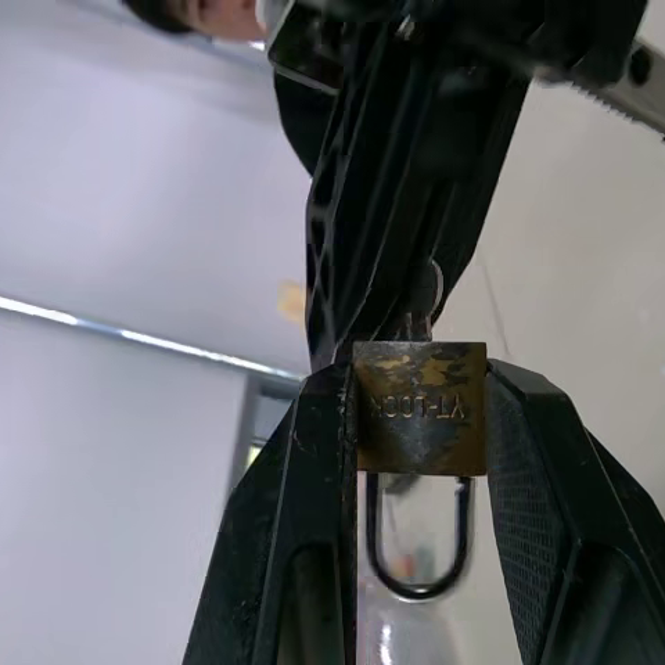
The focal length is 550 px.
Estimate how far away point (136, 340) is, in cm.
92.8
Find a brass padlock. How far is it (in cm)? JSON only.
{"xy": [423, 412], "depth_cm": 9.4}
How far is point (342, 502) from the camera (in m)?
0.06
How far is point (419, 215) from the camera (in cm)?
10.2
